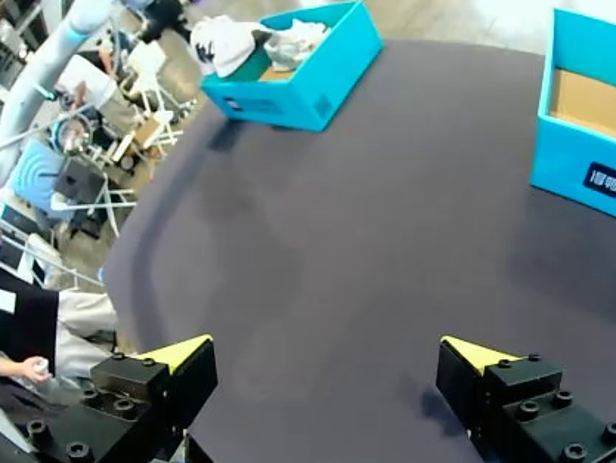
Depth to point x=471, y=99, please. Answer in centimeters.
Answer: 46.9 centimeters
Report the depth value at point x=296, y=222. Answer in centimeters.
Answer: 54.8 centimeters
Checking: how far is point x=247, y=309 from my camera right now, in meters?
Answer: 0.523 meters
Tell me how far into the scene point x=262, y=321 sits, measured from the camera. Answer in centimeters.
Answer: 49.7 centimeters
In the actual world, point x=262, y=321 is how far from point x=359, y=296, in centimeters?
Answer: 17.3 centimeters
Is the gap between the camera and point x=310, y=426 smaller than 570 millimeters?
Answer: Yes
